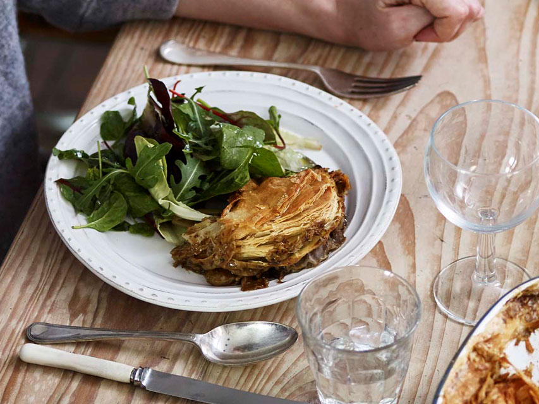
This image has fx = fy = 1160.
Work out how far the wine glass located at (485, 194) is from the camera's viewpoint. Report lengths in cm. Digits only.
74.1
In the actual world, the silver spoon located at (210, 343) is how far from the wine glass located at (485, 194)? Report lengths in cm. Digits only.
20.8
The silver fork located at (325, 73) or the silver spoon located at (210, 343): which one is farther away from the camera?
silver fork
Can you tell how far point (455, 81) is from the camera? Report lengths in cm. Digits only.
97.2
